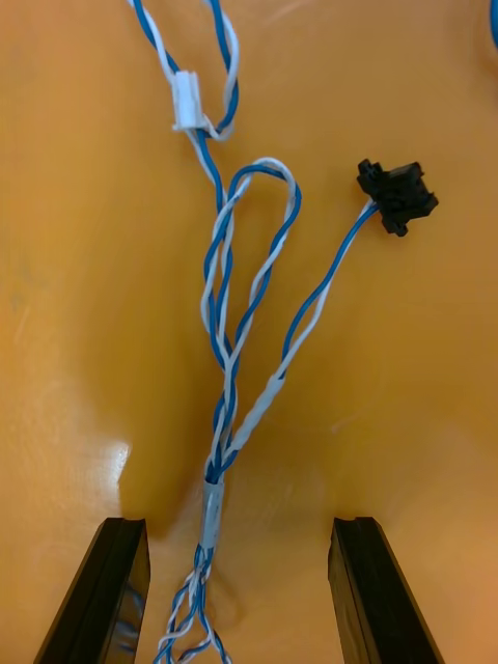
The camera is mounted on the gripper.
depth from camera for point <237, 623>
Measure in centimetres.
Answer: 12.0
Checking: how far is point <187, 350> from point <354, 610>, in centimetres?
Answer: 6.2
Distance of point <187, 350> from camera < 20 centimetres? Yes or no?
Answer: yes
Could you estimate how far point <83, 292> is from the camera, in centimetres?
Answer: 8.5
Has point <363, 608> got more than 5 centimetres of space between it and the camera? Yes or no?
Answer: yes
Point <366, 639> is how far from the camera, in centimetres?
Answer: 7.3
